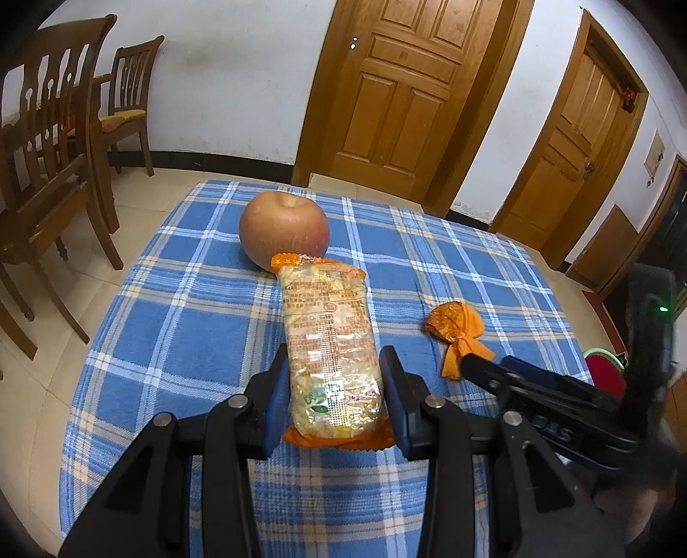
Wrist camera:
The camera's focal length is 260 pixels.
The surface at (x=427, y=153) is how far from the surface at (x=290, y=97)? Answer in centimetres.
92.6 cm
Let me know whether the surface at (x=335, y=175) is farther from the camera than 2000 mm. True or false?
False
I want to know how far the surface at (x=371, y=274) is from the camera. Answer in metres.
0.253 m
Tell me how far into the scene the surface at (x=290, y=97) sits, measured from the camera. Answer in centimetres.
111.1 cm
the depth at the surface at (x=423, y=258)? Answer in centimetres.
29.4 cm
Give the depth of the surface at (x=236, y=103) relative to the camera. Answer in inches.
43.7 in
